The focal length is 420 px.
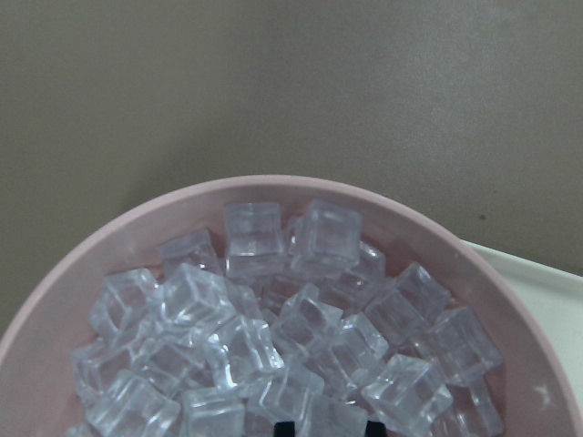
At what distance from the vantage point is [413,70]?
0.253 m

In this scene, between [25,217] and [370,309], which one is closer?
[370,309]

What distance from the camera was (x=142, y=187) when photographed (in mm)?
252

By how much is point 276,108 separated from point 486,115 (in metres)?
0.124

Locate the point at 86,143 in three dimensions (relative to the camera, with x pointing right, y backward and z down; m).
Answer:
(-0.126, -0.257, -0.045)

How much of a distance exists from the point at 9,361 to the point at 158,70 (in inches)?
7.22

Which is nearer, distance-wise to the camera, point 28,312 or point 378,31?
point 28,312

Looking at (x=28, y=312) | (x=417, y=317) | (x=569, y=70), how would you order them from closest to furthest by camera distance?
1. (x=28, y=312)
2. (x=417, y=317)
3. (x=569, y=70)

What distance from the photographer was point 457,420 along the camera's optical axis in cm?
16.5

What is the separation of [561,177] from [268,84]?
17.9 centimetres

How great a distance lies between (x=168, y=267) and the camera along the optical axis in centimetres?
17.7

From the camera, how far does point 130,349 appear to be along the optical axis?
0.172m

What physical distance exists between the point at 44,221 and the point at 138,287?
0.391ft

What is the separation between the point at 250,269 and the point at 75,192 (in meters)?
0.146

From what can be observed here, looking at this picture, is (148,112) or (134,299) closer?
(134,299)

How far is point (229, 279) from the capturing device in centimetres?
17.4

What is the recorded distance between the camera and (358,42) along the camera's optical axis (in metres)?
0.257

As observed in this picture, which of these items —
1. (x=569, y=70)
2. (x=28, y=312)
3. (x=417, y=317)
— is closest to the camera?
(x=28, y=312)

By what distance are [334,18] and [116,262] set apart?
0.637 feet

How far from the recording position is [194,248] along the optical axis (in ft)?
0.570

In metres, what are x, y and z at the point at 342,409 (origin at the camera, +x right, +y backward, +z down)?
(0.020, -0.167, 0.076)

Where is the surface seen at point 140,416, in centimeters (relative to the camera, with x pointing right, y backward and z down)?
(-6.1, -16.9, 8.0)

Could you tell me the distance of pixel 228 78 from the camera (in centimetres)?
25.8
